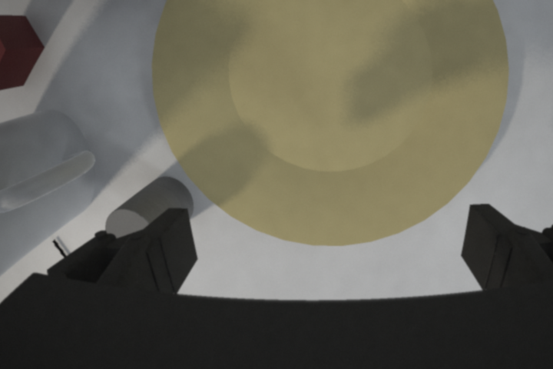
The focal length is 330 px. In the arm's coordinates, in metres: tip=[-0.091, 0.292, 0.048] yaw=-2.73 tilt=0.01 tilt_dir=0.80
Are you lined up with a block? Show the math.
Block: pixel (15, 51)
Going straight down, the gripper lands at: (329, 182)
Error right in the picture ≈ -0.189 m
Error up in the picture ≈ 0.096 m
Picture right, in the arm's axes = (cos(yaw), sin(yaw)) = (cos(-2.73), sin(-2.73)) = (-0.916, -0.400)
Picture up, in the arm's axes = (-sin(yaw), cos(yaw)) = (0.400, -0.916)
Move = error right × picture right + error up × picture up = -0.189 × (-0.916, -0.400) + 0.096 × (0.400, -0.916) = (0.212, -0.012) m
Goal = tip + move = (-0.091, 0.292) + (0.212, -0.012) = (0.121, 0.280) m
Length of the move = √(0.212² + (-0.012)²) = 0.212 m
Lined up (within 0.02 m)? 0.212 ≥ 0.02, so no
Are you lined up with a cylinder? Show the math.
Cylinder: pixel (149, 206)
Going straight down, the gripper lands at: (329, 182)
Error right in the picture ≈ -0.088 m
Error up in the picture ≈ 0.000 m
Picture right, in the arm's axes = (cos(yaw), sin(yaw)) = (cos(-2.73), sin(-2.73)) = (-0.916, -0.400)
Picture up, in the arm's axes = (-sin(yaw), cos(yaw)) = (0.400, -0.916)
Move = error right × picture right + error up × picture up = -0.088 × (-0.916, -0.400) + 0.000 × (0.400, -0.916) = (0.081, 0.035) m
Goal = tip + move = (-0.091, 0.292) + (0.081, 0.035) = (-0.010, 0.327) m
Length of the move = √(0.081² + 0.035²) = 0.088 m
Lined up (within 0.02 m)? 0.088 ≥ 0.02, so no
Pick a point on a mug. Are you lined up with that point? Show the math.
Mug: pixel (31, 157)
Going straight down, the gripper lands at: (329, 182)
Error right in the picture ≈ -0.158 m
Error up in the picture ≈ 0.032 m
Picture right, in the arm's axes = (cos(yaw), sin(yaw)) = (cos(-2.73), sin(-2.73)) = (-0.916, -0.400)
Picture up, in the arm's axes = (-sin(yaw), cos(yaw)) = (0.400, -0.916)
Move = error right × picture right + error up × picture up = -0.158 × (-0.916, -0.400) + 0.032 × (0.400, -0.916) = (0.158, 0.034) m
Goal = tip + move = (-0.091, 0.292) + (0.158, 0.034) = (0.067, 0.326) m
Length of the move = √(0.158² + 0.034²) = 0.162 m
Lined up (within 0.02 m)? 0.162 ≥ 0.02, so no
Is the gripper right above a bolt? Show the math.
Bolt: pixel (59, 248)
Going straight down, the gripper lands at: (329, 182)
Error right in the picture ≈ -0.213 m
Error up in the picture ≈ -0.054 m
Picture right, in the arm's axes = (cos(yaw), sin(yaw)) = (cos(-2.73), sin(-2.73)) = (-0.916, -0.400)
Picture up, in the arm's axes = (-sin(yaw), cos(yaw)) = (0.400, -0.916)
Move = error right × picture right + error up × picture up = -0.213 × (-0.916, -0.400) + (-0.054) × (0.400, -0.916) = (0.174, 0.135) m
Goal = tip + move = (-0.091, 0.292) + (0.174, 0.135) = (0.083, 0.427) m
Length of the move = √(0.174² + 0.135²) = 0.220 m
Lined up (within 0.02 m)? 0.220 ≥ 0.02, so no
